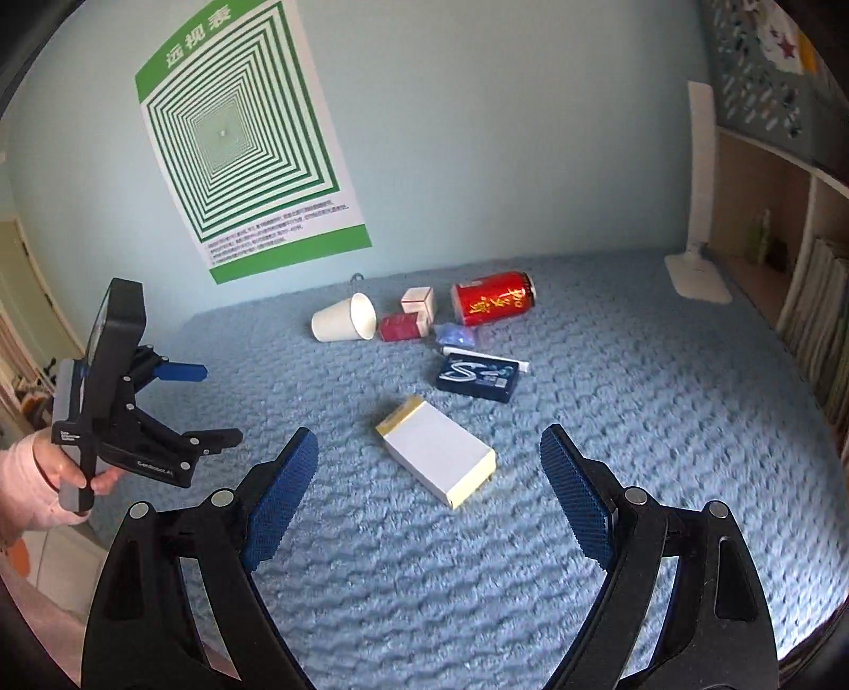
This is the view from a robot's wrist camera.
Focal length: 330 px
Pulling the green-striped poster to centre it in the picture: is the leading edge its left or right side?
right
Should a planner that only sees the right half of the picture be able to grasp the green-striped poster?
no
